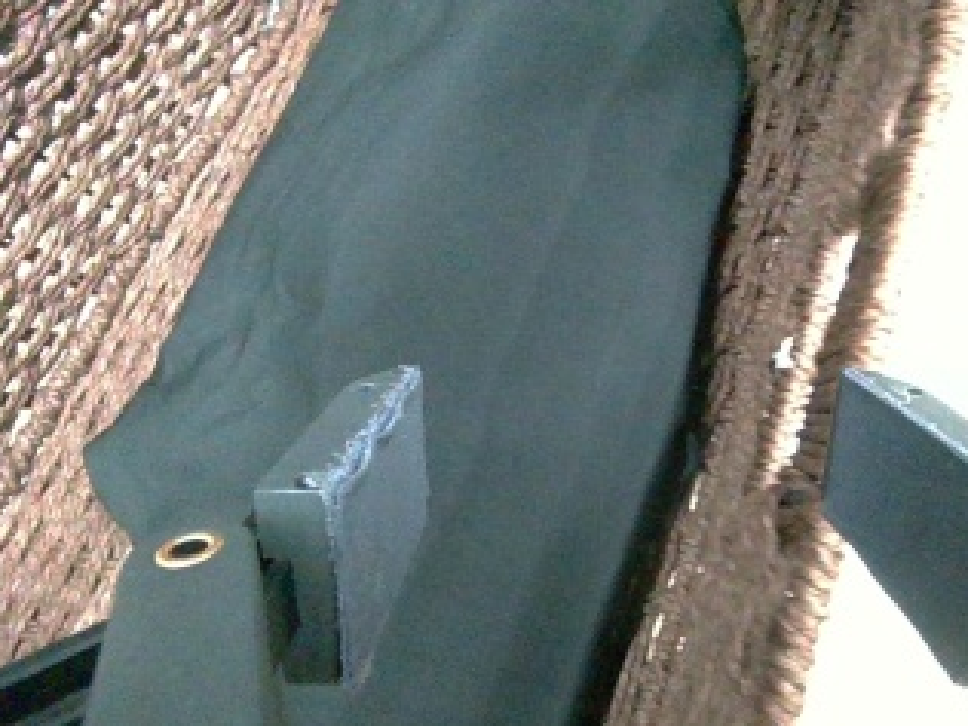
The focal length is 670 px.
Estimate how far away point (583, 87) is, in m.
0.228
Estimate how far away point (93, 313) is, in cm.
26.5
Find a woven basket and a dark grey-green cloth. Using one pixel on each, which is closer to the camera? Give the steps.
Woven basket: at (102, 102), depth ≈ 23.7 cm
Dark grey-green cloth: at (467, 228), depth ≈ 21.2 cm
Compare the depths: 21.2 < 23.7
Closer to the camera: dark grey-green cloth
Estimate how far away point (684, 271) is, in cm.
23.1
